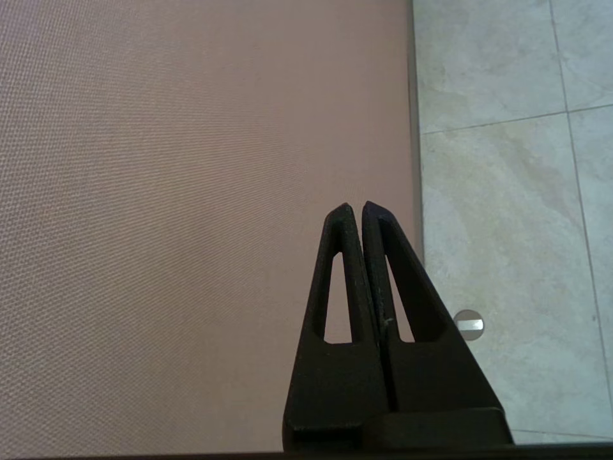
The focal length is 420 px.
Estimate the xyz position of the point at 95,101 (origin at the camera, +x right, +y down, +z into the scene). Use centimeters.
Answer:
(-11.0, -6.7, 21.9)

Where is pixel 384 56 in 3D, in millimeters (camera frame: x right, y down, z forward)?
(143, -320, 760)

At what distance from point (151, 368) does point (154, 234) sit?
0.075m

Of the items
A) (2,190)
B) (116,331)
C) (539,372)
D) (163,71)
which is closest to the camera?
(2,190)

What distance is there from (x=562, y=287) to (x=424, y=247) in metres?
0.269

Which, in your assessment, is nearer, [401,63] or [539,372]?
[539,372]

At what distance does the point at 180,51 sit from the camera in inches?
10.88

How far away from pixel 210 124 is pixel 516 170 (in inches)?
29.90

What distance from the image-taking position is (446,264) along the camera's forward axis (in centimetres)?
84.6

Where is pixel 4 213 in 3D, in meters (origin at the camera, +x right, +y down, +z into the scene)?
(-0.126, -0.007, 0.176)

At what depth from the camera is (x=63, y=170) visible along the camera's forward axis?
20.0cm

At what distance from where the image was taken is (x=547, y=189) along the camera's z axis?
81.6 centimetres

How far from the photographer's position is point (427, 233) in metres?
0.882

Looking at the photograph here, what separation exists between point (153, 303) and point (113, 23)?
0.159m

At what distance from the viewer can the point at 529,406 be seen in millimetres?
710

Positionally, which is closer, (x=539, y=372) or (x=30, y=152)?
(x=30, y=152)

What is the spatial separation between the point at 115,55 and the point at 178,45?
5.4cm

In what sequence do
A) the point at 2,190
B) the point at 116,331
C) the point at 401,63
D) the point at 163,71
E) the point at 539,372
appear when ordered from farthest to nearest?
the point at 401,63, the point at 539,372, the point at 163,71, the point at 116,331, the point at 2,190

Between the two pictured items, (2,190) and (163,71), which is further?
(163,71)

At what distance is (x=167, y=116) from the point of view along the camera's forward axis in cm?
26.0

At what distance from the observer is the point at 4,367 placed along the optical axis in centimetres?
16.9

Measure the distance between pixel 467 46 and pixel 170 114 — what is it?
0.946 metres

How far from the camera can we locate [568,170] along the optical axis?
2.663 ft
